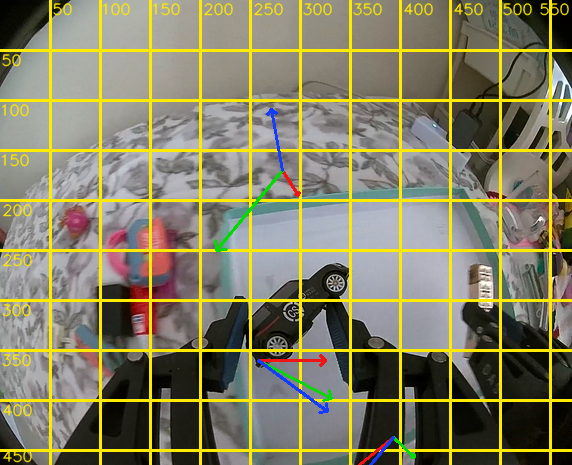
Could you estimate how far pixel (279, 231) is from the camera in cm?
21.6

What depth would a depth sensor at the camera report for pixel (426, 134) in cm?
28.1

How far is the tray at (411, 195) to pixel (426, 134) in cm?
17.9

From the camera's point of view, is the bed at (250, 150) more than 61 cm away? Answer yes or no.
no

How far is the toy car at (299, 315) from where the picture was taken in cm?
10.6

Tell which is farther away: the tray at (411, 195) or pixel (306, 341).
tray at (411, 195)

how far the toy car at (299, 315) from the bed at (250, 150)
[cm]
23.4

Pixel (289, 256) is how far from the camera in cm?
20.4

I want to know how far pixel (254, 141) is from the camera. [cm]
28.4

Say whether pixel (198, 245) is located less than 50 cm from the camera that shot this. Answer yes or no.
yes

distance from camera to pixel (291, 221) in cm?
22.0

